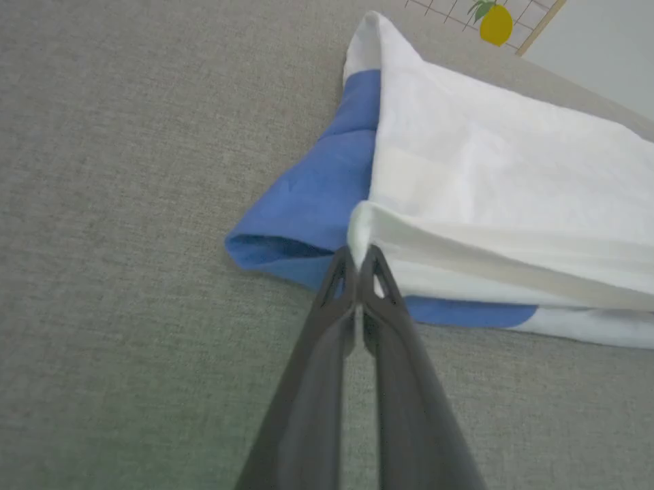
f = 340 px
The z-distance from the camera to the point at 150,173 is 14.0 centimeters.
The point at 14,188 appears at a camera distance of 12.5 centimeters.
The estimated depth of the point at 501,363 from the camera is 14.5 centimeters.
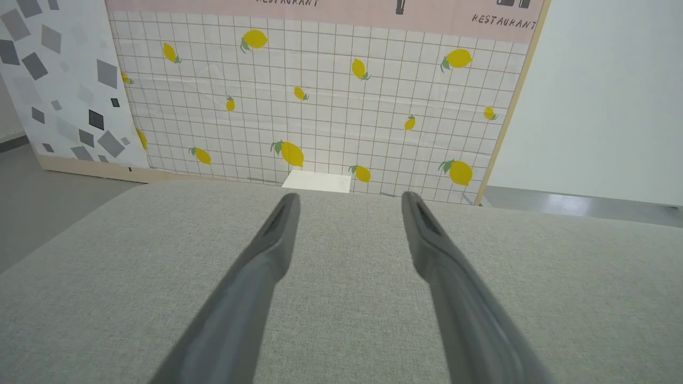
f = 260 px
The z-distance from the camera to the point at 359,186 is 98.2 centimeters.
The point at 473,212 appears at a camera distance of 39.7 centimeters.
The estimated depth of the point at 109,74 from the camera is 86.8 centimeters.
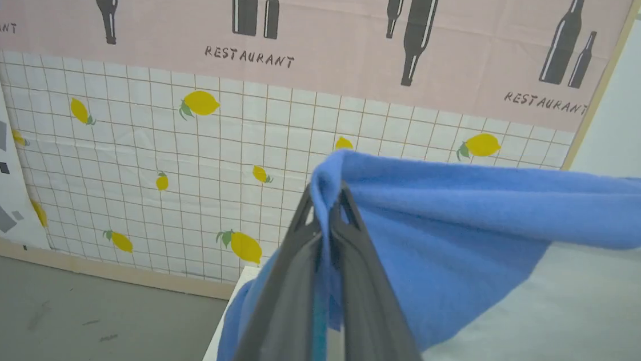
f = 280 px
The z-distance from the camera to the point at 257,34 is 52.4 centimeters.
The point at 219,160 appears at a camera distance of 63.8 centimeters.
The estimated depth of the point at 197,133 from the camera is 61.4 centimeters.
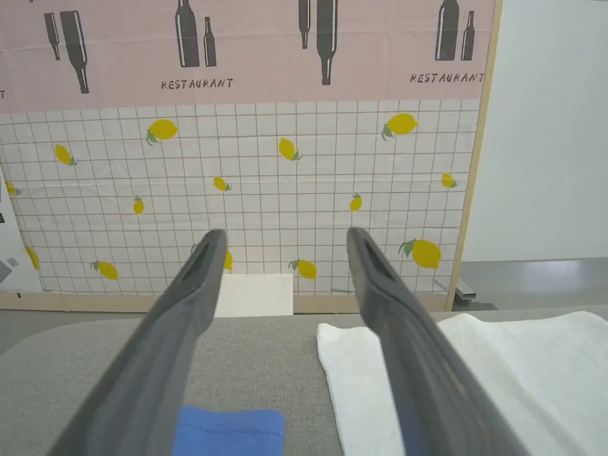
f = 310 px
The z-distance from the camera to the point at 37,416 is 25.3 centimeters.
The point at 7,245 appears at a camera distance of 85.1 centimeters.
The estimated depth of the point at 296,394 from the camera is 28.5 centimeters.
